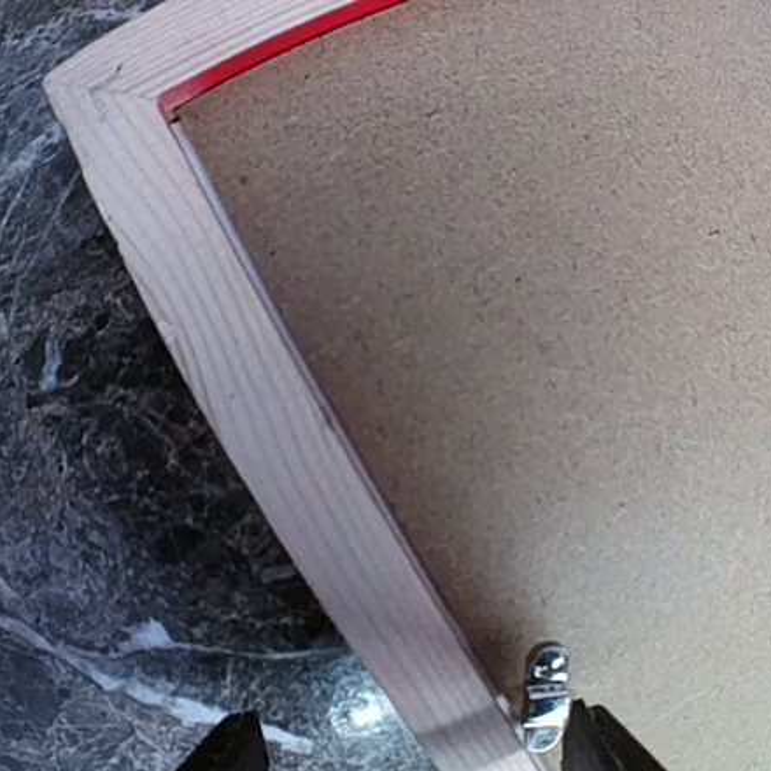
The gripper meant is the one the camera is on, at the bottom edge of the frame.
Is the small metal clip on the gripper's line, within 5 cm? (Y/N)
Y
